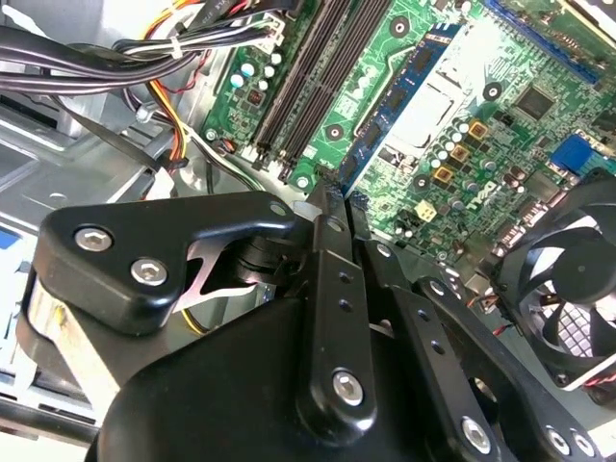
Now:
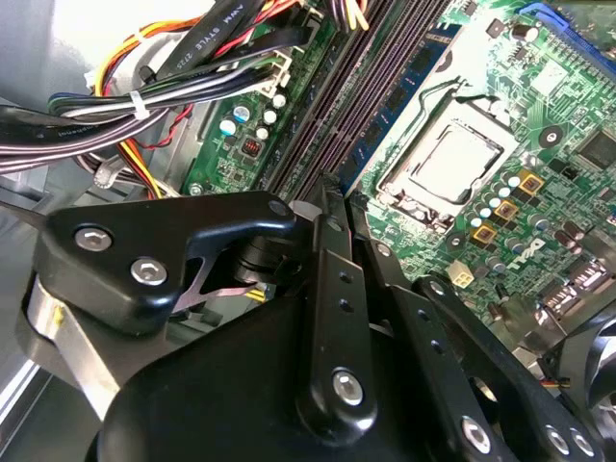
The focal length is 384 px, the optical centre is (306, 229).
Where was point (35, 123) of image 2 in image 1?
[105, 57]
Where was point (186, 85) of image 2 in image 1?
[208, 34]
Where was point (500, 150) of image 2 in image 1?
[452, 102]
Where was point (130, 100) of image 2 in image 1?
[170, 42]
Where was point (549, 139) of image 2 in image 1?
[491, 93]
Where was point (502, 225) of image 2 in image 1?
[460, 169]
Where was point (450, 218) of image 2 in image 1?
[415, 160]
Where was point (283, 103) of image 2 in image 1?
[279, 61]
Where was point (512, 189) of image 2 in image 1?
[464, 135]
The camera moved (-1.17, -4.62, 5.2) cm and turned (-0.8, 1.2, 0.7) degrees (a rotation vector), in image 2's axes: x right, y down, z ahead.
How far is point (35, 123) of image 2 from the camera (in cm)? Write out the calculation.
Same point in image 1: (105, 57)
Lens distortion: small
Without the rotation = (105, 57) rotated by (0.8, -1.2, -0.7) degrees = (91, 51)
Shift in y = 51 - 123 = -72 px
Pixels from centre = 51 - 229 = -178 px
Depth = (focal length * move down - pixels from centre * move ahead) / shift = (384 * (-4.62) - (-178) * 5.2) / (-72) = (-1774.08 - (-925.6)) / (-72) = -848.48 / (-72) = 11.8 cm
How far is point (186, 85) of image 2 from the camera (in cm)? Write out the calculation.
Same point in image 1: (208, 34)
Lens distortion: small
Without the rotation = (208, 34) rotated by (0.8, -1.2, -0.7) degrees = (196, 27)
Shift in y = 27 - 85 = -58 px
Pixels from centre = 27 - 229 = -202 px
Depth = (focal length * move down - pixels from centre * move ahead) / shift = (384 * (-4.62) - (-202) * 5.2) / (-58) = (-1774.08 - (-1050.4)) / (-58) = -723.68 / (-58) = 12.5 cm
